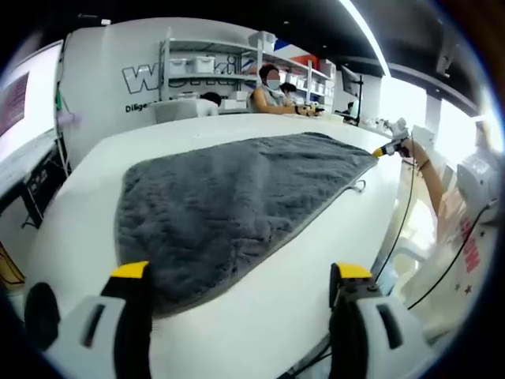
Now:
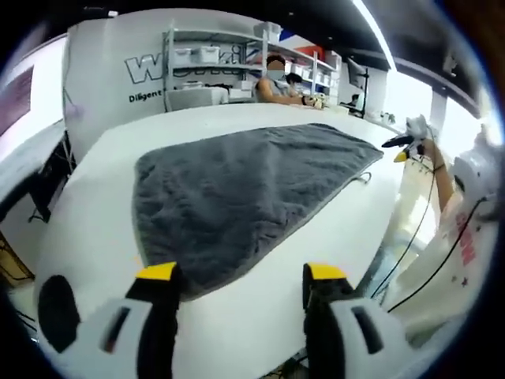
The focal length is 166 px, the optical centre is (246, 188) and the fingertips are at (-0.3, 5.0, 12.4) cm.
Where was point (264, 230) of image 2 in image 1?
[243, 248]
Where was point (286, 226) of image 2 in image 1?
[270, 243]
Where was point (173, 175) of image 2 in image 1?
[159, 188]
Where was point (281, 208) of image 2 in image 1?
[265, 224]
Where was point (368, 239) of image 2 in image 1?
[364, 251]
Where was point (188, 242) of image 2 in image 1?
[165, 259]
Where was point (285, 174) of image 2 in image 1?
[273, 186]
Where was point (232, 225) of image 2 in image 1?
[212, 242]
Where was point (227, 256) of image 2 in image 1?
[203, 274]
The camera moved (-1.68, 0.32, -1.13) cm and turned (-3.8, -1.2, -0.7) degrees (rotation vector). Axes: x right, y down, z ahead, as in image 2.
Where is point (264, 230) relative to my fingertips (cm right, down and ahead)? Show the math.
In image 1: (243, 248)
Lens distortion: too large to triangulate
Estimated depth ≈ 16.0 cm
Right of the camera = (x - centre x) · depth / focal length = (264 - 246) · 16.0 / 166 = 1.7 cm
Down from the camera = (y - centre y) · depth / focal length = (230 - 188) · 16.0 / 166 = 4.0 cm
Offset = (right, down, depth) - fingertips = (1.7, 4.0, 16.0) - (-0.3, 5.0, 12.4) = (2.0, -1.0, 3.6) cm
Between the fingers? no
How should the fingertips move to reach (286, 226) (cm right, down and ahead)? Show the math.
In image 1: (270, 243)
Lens distortion: small
Corrected for the turn = (270, 243) rotated by (3.8, 1.2, 0.7) degrees = (272, 231)
Parallax in x = 272 - 286 = -14 px
Pixels from centre = 272 - 246 = 26 px
Depth = (focal length · move right - pixels from centre · move ahead) / parallax = (166 · (-1.68) - 26 · (-1.13)) / (-14) = (-278.88 - (-29.38)) / (-14) = -249.5 / (-14) = 17.8 cm
Right of the camera ≈ 4.5 cm
Down from the camera ≈ 4.2 cm
Offset = (right, down, depth) - fingertips = (4.5, 4.2, 17.8) - (-0.3, 5.0, 12.4) = (4.8, -0.8, 5.4) cm
Between the fingers? no
